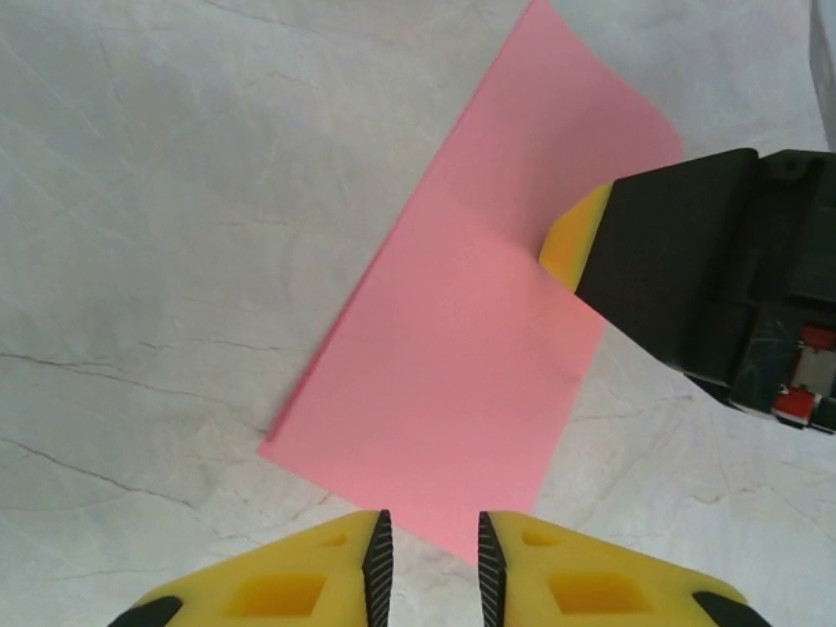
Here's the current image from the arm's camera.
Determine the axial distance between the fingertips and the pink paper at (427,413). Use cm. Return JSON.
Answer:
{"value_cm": 7.7}
